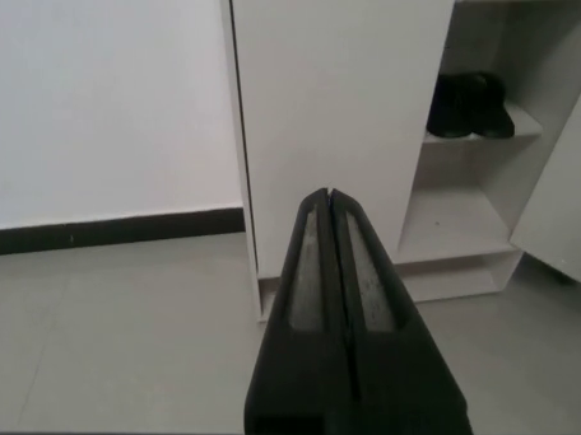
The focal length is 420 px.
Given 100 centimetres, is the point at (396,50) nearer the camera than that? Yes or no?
yes

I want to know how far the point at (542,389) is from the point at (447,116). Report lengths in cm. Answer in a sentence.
That's roughly 55.1 centimetres.

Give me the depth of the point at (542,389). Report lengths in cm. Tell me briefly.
Around 77.6 centimetres.

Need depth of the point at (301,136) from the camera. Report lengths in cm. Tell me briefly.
About 56.7 centimetres.

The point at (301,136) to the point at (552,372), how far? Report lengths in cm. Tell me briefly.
Just about 69.8 centimetres.

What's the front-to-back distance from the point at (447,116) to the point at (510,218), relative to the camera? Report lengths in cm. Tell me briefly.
Just about 11.3 centimetres.

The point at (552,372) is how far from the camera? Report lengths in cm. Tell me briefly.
Estimated at 80.5 centimetres.

